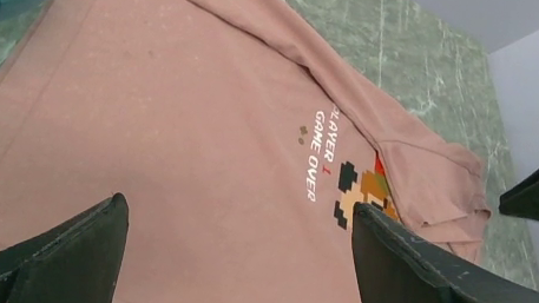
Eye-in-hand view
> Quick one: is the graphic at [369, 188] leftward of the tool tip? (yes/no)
no
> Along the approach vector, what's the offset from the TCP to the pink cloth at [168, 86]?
22.3 centimeters
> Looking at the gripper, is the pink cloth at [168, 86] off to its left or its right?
left
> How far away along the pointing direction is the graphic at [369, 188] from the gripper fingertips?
23.7 centimeters
